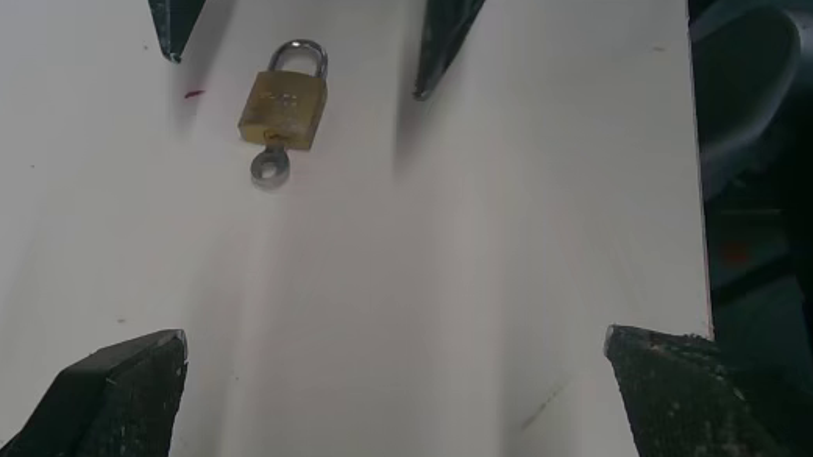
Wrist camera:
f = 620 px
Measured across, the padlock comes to 2.4 cm.
